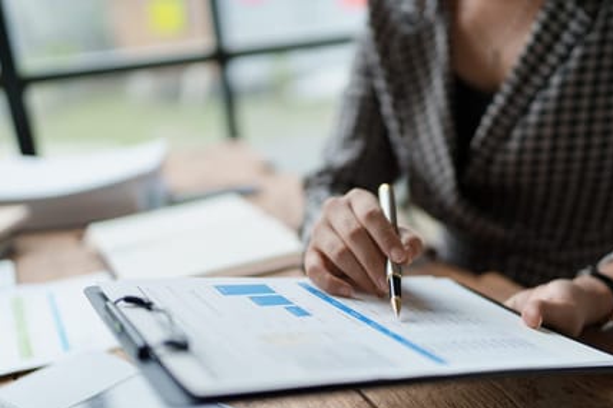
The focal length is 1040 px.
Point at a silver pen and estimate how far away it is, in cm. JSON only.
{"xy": [390, 265], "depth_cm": 77.0}
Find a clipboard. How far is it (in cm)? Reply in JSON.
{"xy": [334, 337], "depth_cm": 65.5}
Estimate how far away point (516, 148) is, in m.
0.998
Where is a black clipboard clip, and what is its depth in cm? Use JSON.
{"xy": [136, 337], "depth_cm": 61.2}
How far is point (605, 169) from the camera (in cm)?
99.5
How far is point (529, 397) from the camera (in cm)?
72.2
